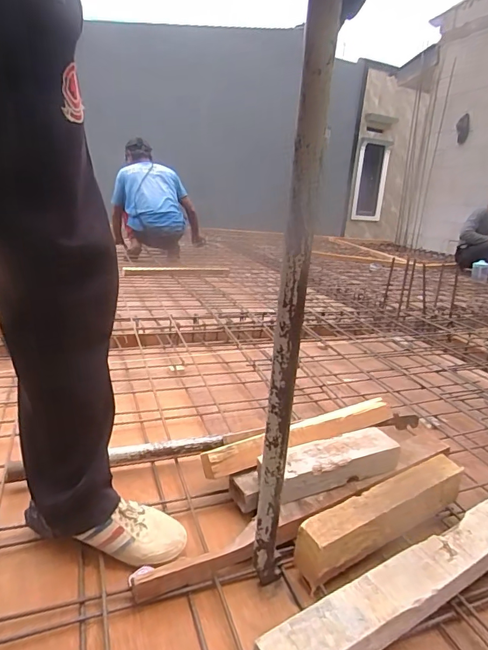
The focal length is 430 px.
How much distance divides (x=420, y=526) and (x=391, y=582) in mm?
234

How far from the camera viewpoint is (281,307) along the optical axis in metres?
0.47

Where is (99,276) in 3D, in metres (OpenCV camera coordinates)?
(-0.197, -0.067, 0.593)

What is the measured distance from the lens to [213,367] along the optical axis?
145.9cm

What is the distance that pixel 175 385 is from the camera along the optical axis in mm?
1271

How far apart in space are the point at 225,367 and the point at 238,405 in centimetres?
24.3

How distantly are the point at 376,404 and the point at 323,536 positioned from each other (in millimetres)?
376

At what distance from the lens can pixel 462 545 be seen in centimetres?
64.4

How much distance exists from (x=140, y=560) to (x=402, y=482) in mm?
444

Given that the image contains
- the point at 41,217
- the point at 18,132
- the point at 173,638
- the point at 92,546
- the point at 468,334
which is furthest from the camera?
the point at 468,334

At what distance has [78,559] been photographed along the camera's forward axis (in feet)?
2.13

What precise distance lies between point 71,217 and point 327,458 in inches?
21.60

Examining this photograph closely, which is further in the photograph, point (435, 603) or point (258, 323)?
point (258, 323)

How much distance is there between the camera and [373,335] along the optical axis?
198.5 centimetres

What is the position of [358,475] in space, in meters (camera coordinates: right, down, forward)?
(0.207, 0.270, 0.772)

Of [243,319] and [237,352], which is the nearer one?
[237,352]

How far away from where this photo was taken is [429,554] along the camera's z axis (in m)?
0.62

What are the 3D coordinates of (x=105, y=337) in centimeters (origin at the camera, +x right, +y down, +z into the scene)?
(-20.3, 1.8, 63.6)

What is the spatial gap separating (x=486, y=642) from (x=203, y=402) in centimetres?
74.3

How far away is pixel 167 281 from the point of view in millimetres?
2443

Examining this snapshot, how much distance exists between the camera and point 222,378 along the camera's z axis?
4.473 ft

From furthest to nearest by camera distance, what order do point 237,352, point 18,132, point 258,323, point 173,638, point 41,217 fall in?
point 258,323 > point 237,352 > point 173,638 > point 41,217 > point 18,132

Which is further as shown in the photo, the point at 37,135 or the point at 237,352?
the point at 237,352
